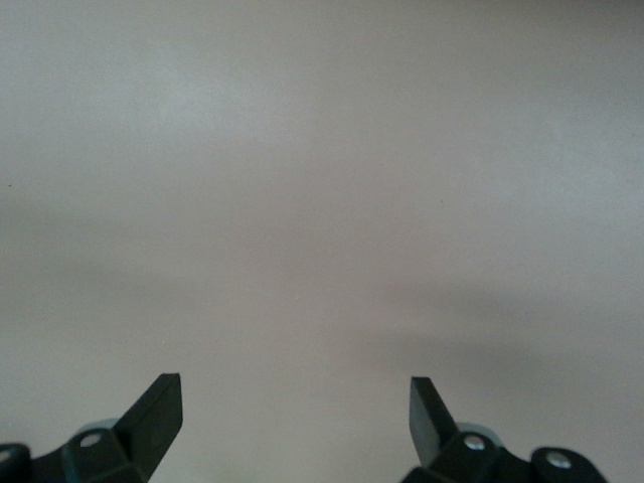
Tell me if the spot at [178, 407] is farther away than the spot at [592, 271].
no
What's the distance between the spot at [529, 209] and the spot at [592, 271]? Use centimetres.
~11.4cm
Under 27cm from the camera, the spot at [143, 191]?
no
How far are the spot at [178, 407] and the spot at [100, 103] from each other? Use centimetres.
~46.9cm
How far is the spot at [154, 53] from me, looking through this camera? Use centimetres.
~47.1cm
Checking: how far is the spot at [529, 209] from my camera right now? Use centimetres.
~47.9cm
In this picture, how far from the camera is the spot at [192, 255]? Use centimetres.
~50.9cm
